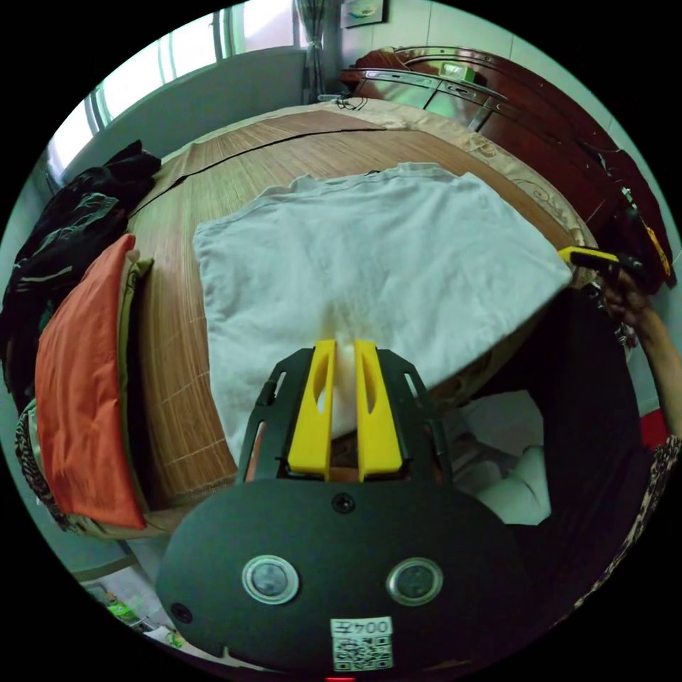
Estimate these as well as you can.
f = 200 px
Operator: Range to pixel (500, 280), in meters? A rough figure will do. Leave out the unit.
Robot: 0.24
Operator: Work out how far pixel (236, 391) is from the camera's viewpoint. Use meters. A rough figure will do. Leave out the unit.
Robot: 0.18
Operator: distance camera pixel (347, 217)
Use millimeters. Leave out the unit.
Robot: 272
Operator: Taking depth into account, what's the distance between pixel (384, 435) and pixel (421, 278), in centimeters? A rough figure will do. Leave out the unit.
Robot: 23
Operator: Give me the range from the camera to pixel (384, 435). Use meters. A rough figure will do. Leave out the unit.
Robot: 0.07
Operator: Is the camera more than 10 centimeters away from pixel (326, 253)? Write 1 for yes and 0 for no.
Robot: 1
